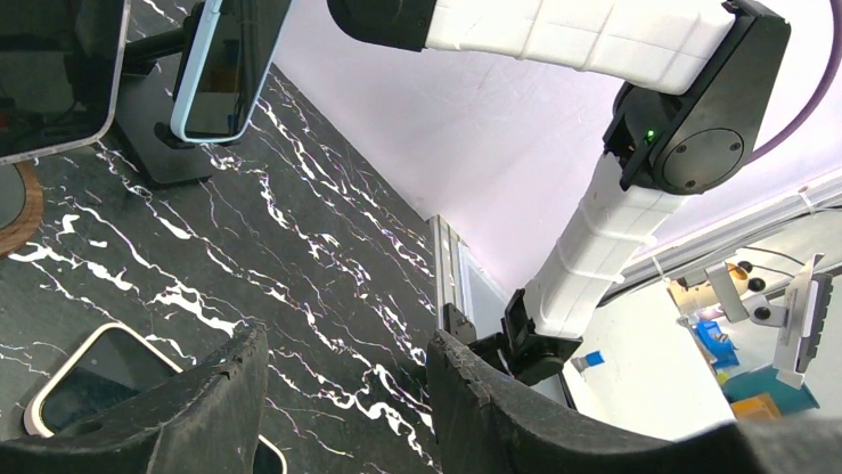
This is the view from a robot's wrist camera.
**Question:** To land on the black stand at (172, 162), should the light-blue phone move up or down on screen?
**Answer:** Down

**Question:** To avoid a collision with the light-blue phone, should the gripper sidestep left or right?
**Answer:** Right

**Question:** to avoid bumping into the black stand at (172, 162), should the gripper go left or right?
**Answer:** Right

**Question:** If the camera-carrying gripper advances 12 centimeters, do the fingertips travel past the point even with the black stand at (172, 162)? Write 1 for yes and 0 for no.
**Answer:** 0

